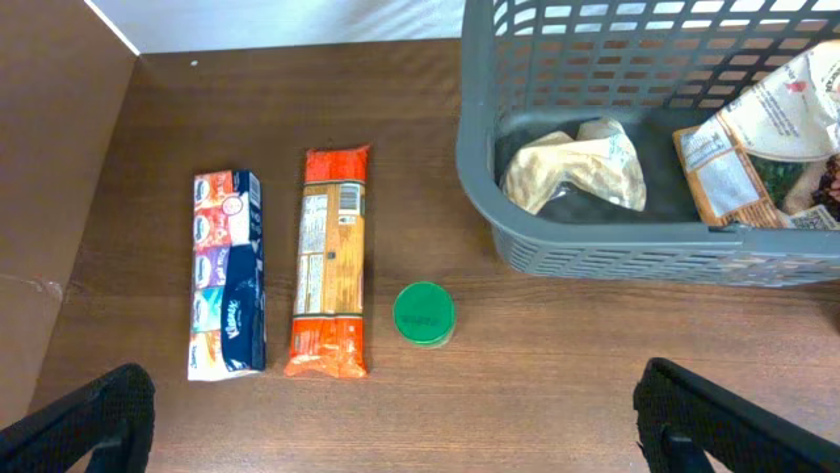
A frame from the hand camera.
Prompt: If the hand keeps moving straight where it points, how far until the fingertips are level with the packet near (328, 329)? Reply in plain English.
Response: Counting only the direction the gripper points, the packet near (328, 329) is ahead of the jaw tips by 33.8 cm.

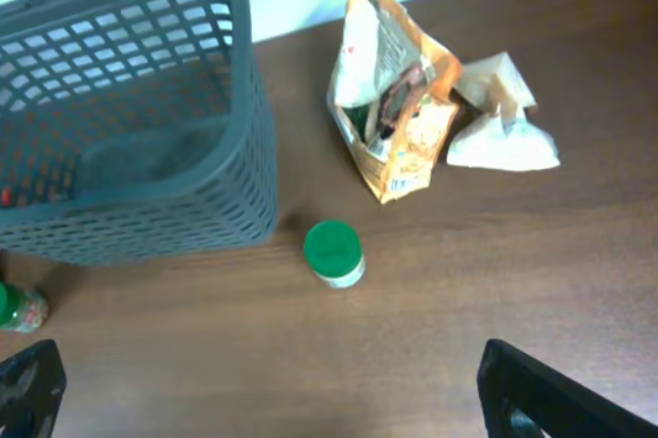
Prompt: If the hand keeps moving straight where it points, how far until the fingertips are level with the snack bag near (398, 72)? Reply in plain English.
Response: Counting only the direction the gripper points, the snack bag near (398, 72) is ahead of the jaw tips by 41.8 cm.

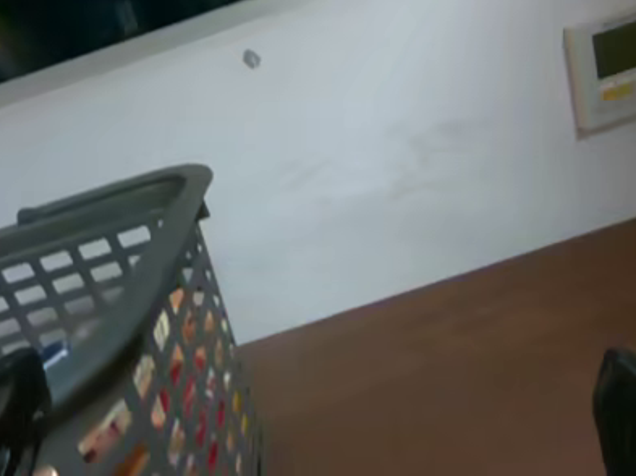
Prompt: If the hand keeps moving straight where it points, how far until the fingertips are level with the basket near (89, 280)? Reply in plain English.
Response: Counting only the direction the gripper points, the basket near (89, 280) is ahead of the jaw tips by 30.7 cm.

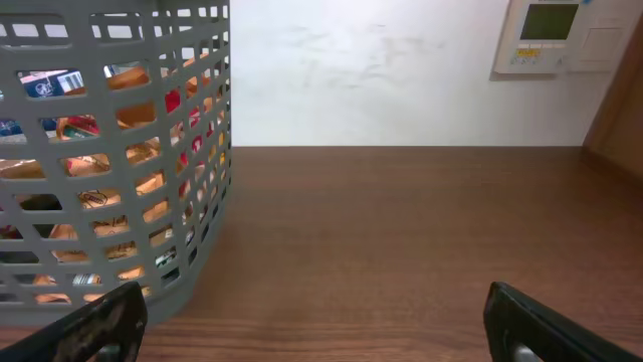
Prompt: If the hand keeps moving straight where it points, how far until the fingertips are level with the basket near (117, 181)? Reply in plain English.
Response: Counting only the direction the gripper points, the basket near (117, 181) is ahead of the jaw tips by 10.3 cm.

